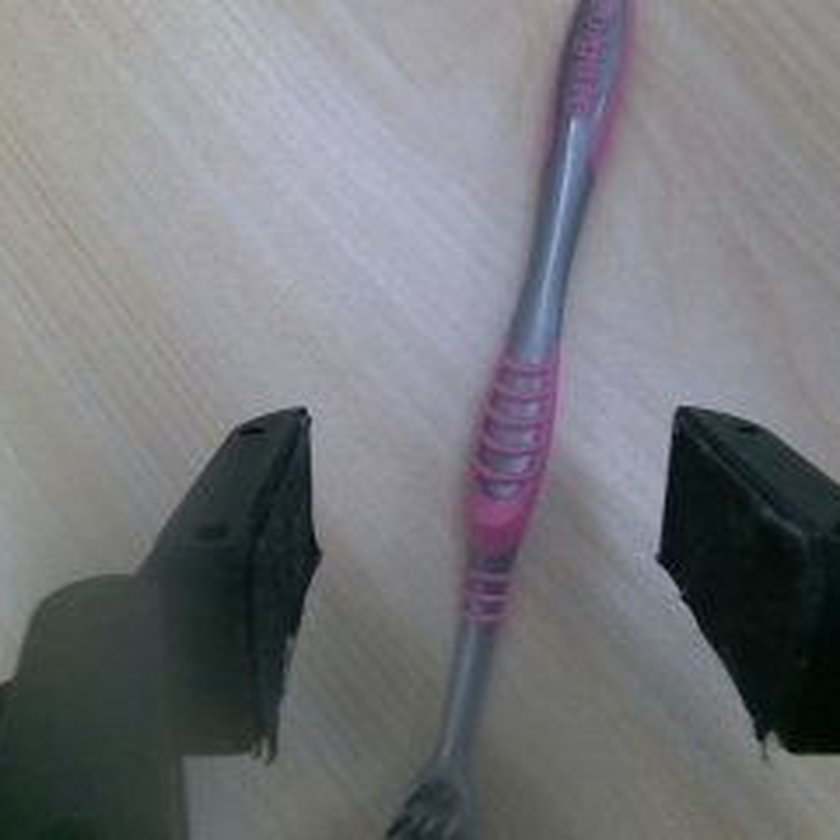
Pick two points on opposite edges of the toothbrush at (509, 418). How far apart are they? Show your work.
True size ≈ 1.1 cm
Edges: (484, 413), (549, 428)
Apparent size = √((549 - 484)² + (428 - 413)²) = 67 px
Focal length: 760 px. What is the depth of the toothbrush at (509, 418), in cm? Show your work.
Distance = focal length · true size / apparent size = 760 · 1.1 / 67 = 12.5 cm
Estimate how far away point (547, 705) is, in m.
0.136
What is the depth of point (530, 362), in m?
0.138
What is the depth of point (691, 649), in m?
0.137
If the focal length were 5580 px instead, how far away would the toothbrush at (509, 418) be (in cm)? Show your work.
Distance = focal length · true size / apparent size = 5580 · 1.1 / 67 = 91.6 cm
